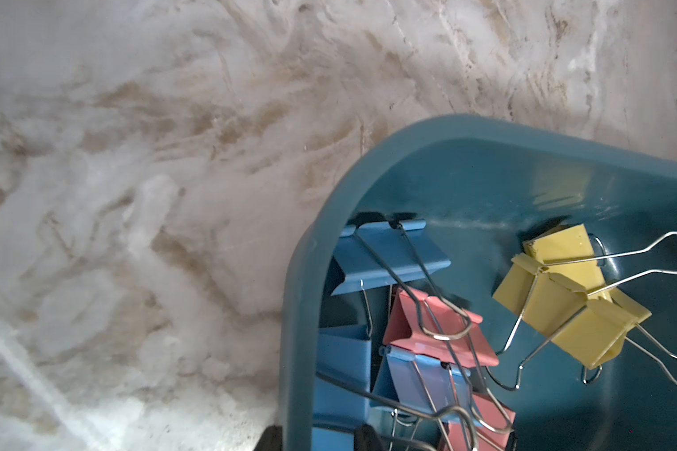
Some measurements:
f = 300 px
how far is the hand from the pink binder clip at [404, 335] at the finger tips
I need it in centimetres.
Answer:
5.1
